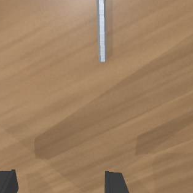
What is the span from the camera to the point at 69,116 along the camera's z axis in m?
0.097

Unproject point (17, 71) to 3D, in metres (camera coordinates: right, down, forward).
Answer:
(-0.031, -0.010, 0.089)

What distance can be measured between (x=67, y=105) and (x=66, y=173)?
0.036m

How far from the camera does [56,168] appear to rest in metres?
0.109

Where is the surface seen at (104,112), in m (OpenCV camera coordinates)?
(0.004, 0.007, 0.097)

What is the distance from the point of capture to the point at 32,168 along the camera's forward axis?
0.355 feet

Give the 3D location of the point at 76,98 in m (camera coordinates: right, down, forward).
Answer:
(-0.008, 0.001, 0.094)

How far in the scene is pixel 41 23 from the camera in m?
0.082

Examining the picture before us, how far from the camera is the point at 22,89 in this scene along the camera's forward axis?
0.092 m

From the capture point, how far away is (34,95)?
0.093 meters

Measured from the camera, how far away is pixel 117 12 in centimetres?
8.1

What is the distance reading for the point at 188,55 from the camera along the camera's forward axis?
0.089 m

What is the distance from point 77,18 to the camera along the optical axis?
8.1 centimetres
